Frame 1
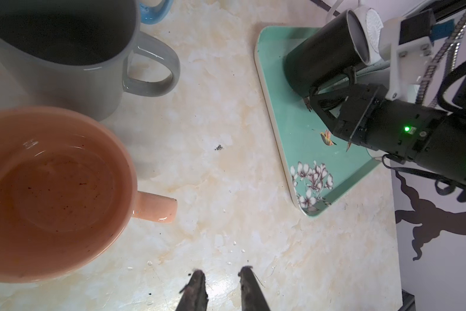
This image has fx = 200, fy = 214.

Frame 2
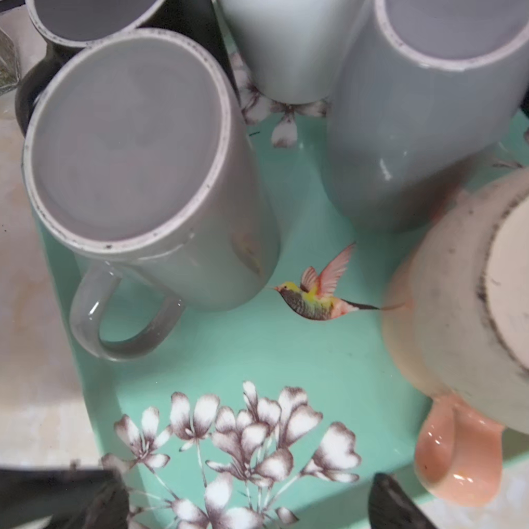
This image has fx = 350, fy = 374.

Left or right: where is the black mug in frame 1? right
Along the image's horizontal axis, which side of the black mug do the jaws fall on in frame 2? right
